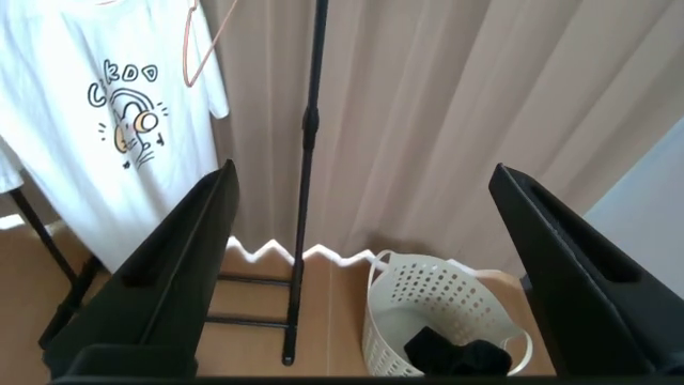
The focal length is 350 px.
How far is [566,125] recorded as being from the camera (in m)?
0.954

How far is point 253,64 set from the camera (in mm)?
852

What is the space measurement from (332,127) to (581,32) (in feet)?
2.087

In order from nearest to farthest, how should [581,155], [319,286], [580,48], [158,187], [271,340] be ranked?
1. [580,48]
2. [158,187]
3. [581,155]
4. [271,340]
5. [319,286]

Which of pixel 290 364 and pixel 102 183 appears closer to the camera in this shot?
pixel 102 183

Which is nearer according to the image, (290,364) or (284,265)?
(290,364)

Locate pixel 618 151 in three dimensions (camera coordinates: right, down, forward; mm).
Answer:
(803, -115, 1012)

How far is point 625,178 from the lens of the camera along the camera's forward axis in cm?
106.9

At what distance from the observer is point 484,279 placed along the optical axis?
1500mm

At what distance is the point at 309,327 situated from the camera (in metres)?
1.229

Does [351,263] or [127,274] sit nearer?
[127,274]

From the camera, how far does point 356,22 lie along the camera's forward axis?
2.660 ft

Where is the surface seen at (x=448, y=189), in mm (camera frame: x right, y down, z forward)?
(346, -4, 1145)

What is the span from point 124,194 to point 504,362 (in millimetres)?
985

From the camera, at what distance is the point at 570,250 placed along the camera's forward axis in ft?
0.392

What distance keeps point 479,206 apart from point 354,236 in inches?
17.98

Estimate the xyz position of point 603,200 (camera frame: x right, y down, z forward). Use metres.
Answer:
(0.855, 0.032, 1.139)

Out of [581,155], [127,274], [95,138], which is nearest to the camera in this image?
[127,274]

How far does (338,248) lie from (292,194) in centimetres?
34.3

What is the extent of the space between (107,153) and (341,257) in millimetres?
928

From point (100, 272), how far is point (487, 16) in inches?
57.64

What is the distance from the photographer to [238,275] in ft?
4.351

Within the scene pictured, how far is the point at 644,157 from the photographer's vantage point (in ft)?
3.353
